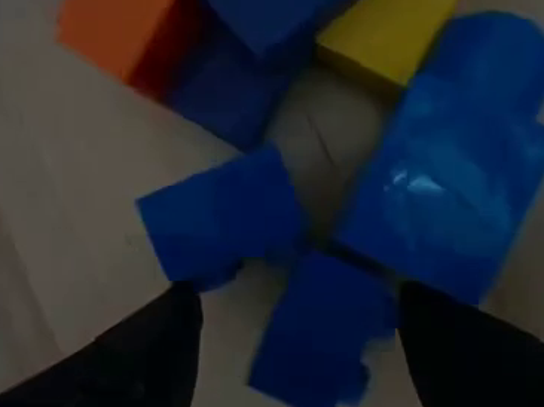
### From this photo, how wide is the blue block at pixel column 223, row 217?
0.020 m

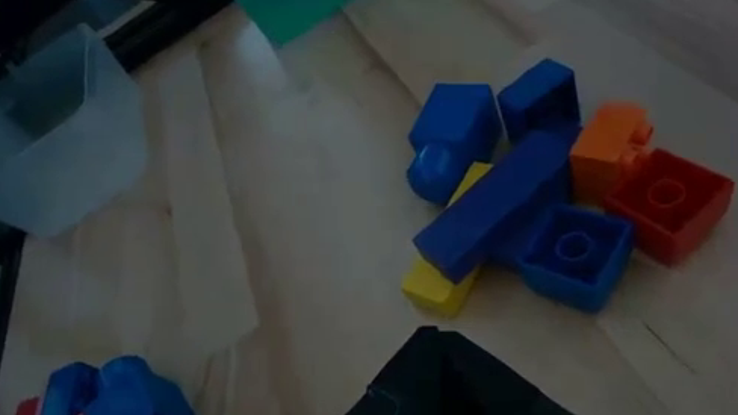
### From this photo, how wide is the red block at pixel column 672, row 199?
0.036 m

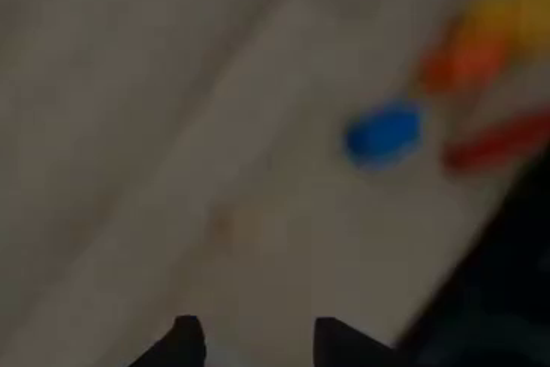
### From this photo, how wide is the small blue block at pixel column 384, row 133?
0.042 m

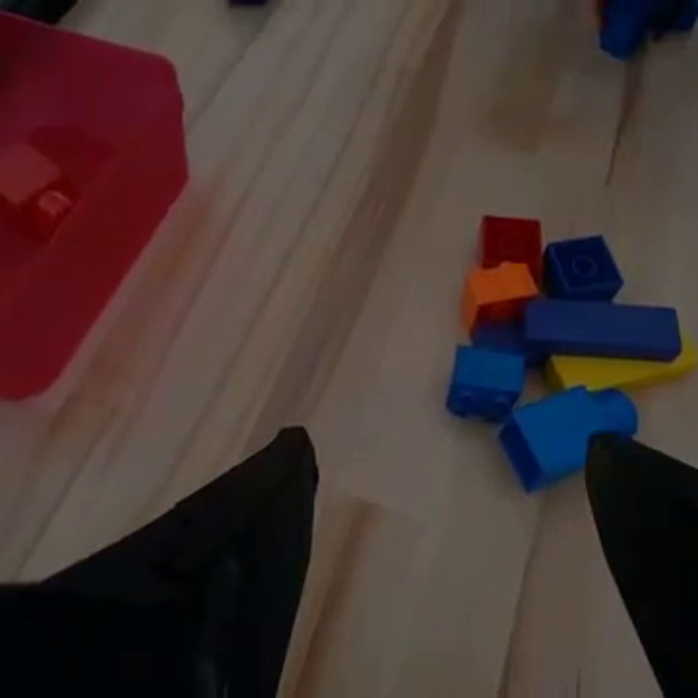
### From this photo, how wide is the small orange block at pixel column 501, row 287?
0.025 m

